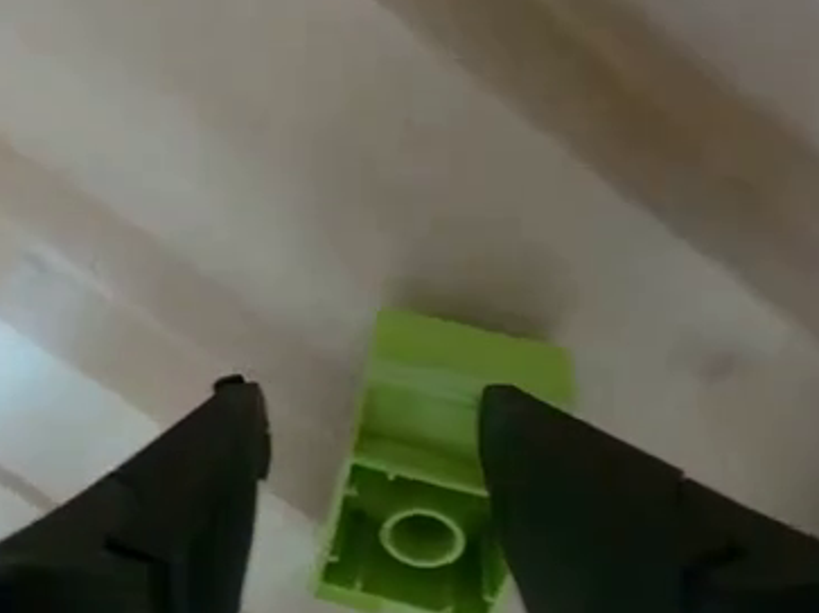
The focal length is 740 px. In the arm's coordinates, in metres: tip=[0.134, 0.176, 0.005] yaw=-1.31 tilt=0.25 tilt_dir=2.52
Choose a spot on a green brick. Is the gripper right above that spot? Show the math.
Green brick: at (436, 469)
Where the gripper would land: (379, 392)
Error right in the picture ≈ 0.010 m
Error up in the picture ≈ -0.010 m
Picture right, in the arm's axes = (cos(yaw), sin(yaw)) = (cos(-1.31), sin(-1.31)) = (0.258, -0.966)
Picture up, in the arm's axes = (-sin(yaw), cos(yaw)) = (0.966, 0.258)
Move = error right × picture right + error up × picture up = 0.010 × (0.258, -0.966) + (-0.010) × (0.966, 0.258) = (-0.007, -0.012) m
Target = tip + move = (0.134, 0.176) + (-0.007, -0.012) = (0.127, 0.164) m
Length of the move = √((-0.007)² + (-0.012)²) = 0.014 m
Lined up (within 0.02 m)? 0.014 < 0.02, so yes
